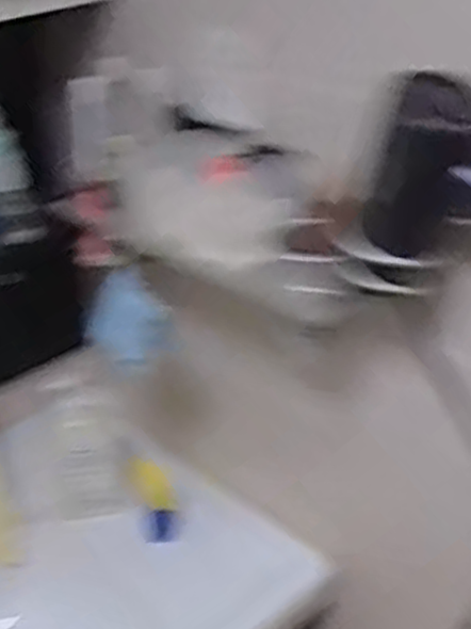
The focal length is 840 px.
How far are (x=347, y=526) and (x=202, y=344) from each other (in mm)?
359

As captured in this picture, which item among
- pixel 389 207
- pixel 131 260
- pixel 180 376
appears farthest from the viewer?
pixel 180 376

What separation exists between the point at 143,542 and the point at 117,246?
0.401m

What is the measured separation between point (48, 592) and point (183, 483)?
224 mm

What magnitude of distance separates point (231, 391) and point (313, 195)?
362mm

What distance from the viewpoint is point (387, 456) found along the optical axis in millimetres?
1099

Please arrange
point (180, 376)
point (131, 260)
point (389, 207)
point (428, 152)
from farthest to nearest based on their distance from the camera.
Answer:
point (180, 376) → point (131, 260) → point (389, 207) → point (428, 152)

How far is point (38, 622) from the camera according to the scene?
1051mm

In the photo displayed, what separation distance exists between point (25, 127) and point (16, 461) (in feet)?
1.345

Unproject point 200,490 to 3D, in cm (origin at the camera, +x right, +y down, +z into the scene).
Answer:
(-4.5, 22.7, 107.7)

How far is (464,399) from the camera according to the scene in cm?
76.8

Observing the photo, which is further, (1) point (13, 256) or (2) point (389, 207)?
(1) point (13, 256)

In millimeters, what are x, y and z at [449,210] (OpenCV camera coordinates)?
(150, -73, 607)

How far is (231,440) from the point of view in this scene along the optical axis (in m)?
1.069

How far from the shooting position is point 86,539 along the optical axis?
106.6cm

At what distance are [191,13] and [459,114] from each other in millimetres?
292

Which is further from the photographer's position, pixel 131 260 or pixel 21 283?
pixel 21 283

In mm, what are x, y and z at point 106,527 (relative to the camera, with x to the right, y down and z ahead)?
(-167, 274, 1070)

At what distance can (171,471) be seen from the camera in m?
1.073

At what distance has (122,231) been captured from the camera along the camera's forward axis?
948mm

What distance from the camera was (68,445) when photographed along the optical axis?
103.6 centimetres

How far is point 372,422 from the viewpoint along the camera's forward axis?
1.073 meters
